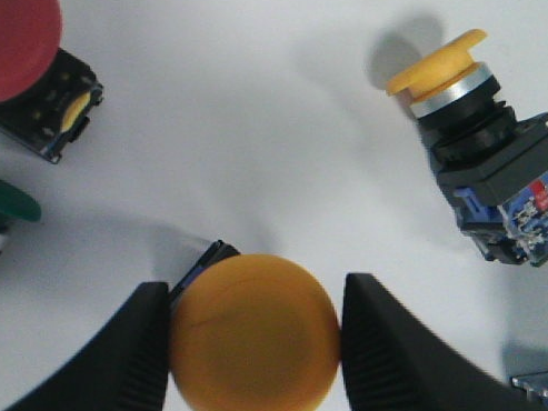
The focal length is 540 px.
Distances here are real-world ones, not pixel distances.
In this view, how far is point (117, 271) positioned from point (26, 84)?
3.30 inches

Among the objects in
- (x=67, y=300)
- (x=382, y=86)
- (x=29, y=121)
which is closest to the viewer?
(x=29, y=121)

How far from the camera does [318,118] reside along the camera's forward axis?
0.687 ft

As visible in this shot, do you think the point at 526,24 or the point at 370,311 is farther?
the point at 526,24

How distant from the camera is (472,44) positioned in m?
0.185

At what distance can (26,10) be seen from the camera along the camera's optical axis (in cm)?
12.6

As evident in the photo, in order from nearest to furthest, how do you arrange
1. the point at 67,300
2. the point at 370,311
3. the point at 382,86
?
the point at 370,311
the point at 67,300
the point at 382,86

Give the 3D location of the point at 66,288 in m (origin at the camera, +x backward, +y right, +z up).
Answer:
(-0.191, -0.072, -0.028)

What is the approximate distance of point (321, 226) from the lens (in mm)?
207

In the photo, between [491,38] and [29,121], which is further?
[491,38]

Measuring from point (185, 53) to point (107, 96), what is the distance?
3.3 cm

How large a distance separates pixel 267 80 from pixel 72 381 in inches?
5.88

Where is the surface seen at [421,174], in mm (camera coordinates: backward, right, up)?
(-214, 58, 12)

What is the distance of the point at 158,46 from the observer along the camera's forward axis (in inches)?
7.93

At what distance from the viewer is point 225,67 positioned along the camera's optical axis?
20.5cm

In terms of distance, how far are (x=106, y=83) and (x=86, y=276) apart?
0.069 meters

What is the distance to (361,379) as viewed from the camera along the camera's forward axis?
0.106 metres

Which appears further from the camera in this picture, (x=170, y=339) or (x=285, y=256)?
(x=285, y=256)

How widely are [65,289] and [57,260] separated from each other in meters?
0.010

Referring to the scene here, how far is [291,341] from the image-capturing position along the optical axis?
117 millimetres

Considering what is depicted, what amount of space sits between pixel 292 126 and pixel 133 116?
0.059m

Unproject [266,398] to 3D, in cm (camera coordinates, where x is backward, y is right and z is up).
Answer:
(-11.5, -0.2, -3.9)

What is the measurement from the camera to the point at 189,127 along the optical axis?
202 millimetres
